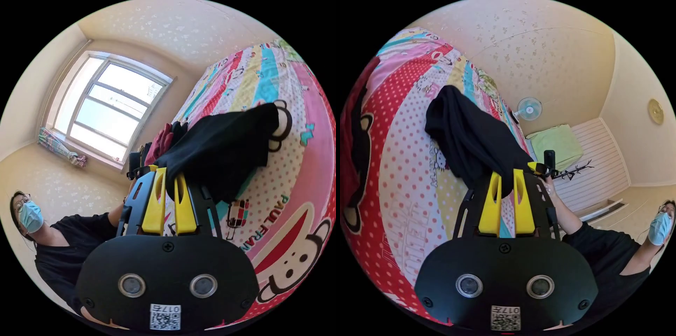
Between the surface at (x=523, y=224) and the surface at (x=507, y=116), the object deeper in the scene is the surface at (x=507, y=116).
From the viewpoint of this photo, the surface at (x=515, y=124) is 113.7 cm away.
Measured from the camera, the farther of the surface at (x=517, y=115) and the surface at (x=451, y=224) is the surface at (x=517, y=115).
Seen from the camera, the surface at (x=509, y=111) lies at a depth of 118.1 cm.
